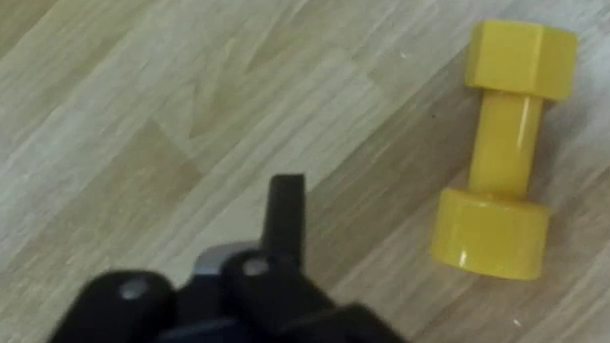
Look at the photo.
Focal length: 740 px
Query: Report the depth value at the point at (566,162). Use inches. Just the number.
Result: 8.2
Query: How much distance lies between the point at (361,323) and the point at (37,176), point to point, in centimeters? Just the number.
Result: 18.8
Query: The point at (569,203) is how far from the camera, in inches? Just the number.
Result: 8.2
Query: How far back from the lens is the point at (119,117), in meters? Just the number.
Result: 0.247
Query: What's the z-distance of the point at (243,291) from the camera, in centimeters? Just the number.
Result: 11.5
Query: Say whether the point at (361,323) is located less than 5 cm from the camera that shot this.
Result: No
